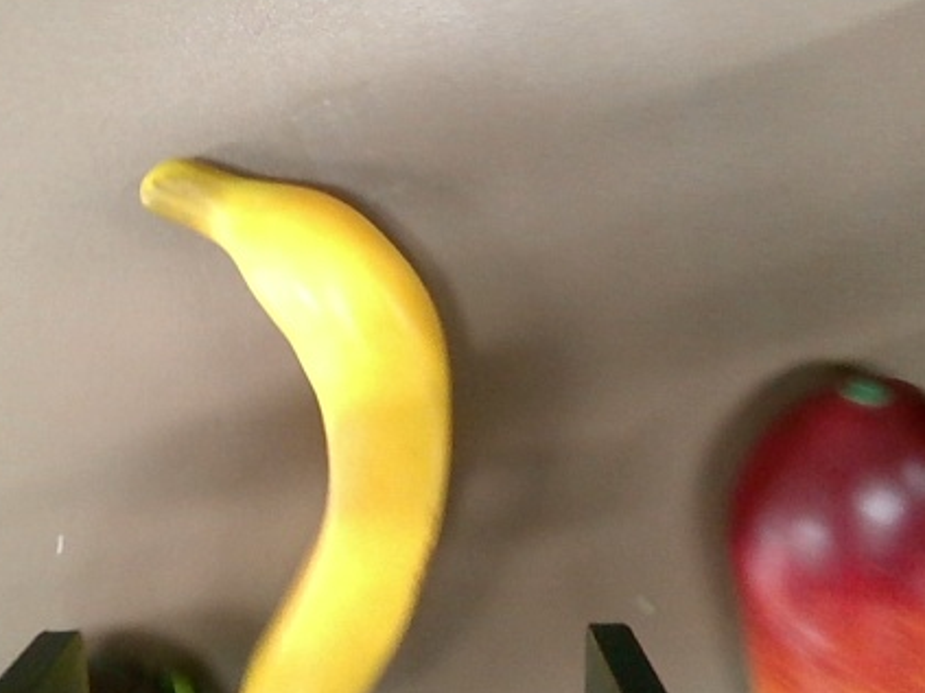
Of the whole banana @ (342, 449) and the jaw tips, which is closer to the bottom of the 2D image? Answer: The jaw tips are nearer the bottom of the 2D image than the whole banana @ (342, 449).
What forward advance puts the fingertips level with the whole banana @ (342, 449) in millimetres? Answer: 65 millimeters or so.
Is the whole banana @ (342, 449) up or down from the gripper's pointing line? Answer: It's up in the gripper's frame.
